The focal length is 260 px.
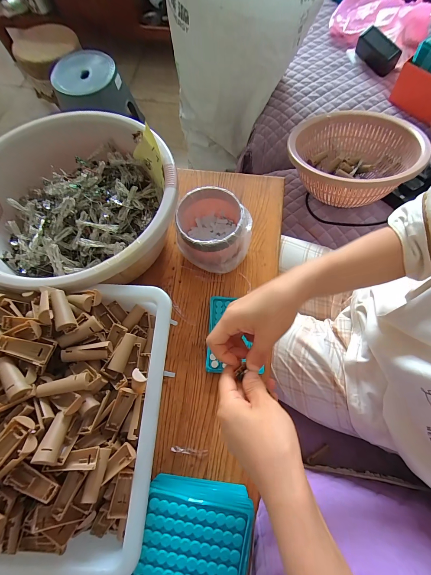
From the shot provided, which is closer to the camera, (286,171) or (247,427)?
(247,427)

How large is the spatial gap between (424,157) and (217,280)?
1.493ft

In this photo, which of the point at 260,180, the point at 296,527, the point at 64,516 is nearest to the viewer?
the point at 296,527

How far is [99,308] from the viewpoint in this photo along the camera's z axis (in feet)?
1.19

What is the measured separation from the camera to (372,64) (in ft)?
2.55

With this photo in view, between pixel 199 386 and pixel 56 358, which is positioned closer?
pixel 56 358

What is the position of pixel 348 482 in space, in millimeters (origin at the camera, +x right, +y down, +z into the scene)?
(220, 324, 387)

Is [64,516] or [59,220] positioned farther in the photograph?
[59,220]

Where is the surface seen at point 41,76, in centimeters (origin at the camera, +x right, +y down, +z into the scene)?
(-70.0, -84.9, 120.3)

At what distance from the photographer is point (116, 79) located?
117.8 cm

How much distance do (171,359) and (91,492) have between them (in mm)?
209

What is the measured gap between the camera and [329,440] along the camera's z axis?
1.456 ft

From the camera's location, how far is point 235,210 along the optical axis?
49.2 centimetres

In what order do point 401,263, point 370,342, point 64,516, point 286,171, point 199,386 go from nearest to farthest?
point 64,516
point 401,263
point 370,342
point 199,386
point 286,171

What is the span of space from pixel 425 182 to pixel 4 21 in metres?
2.00

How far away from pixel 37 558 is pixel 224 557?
0.19m

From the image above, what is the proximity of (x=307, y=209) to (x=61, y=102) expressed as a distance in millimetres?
1180

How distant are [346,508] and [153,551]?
0.821ft

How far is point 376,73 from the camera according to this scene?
0.78 metres

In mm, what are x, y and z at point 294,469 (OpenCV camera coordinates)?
(58, 132, 173)

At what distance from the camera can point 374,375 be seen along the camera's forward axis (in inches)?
14.56

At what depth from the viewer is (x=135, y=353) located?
34.6 cm

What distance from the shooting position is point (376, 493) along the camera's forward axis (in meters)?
0.36
